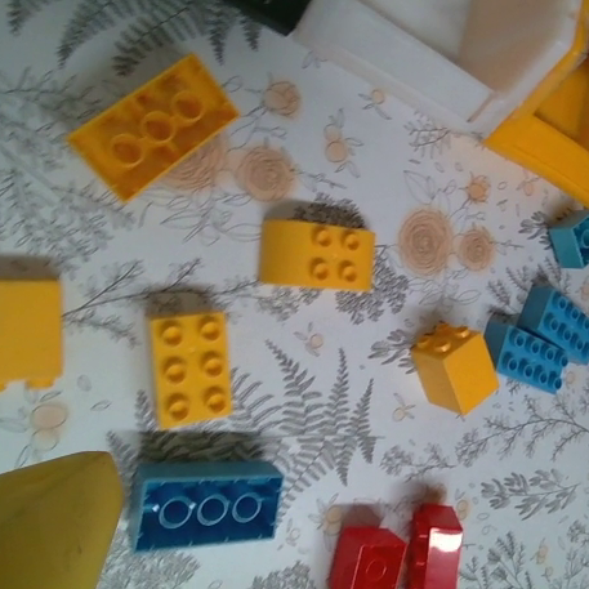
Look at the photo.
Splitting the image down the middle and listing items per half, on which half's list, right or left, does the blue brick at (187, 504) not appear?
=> Right
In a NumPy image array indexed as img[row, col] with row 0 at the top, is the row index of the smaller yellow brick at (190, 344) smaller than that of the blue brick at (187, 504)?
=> Yes
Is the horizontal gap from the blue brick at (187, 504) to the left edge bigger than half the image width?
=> No
